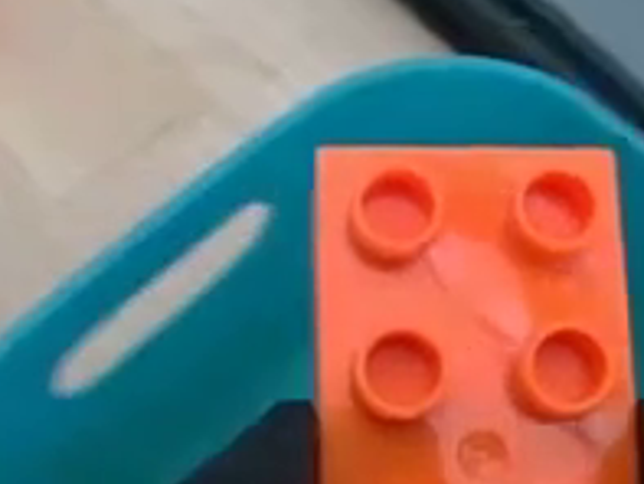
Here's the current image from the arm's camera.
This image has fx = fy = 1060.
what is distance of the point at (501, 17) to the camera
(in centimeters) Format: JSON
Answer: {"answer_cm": 27.6}
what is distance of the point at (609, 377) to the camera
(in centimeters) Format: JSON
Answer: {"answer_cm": 10.3}
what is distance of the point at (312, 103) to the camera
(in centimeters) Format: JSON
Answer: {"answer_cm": 18.1}
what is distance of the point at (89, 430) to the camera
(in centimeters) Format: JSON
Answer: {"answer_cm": 17.8}
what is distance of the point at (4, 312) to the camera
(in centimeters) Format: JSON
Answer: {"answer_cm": 23.6}
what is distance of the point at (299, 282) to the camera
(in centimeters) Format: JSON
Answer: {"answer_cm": 20.3}
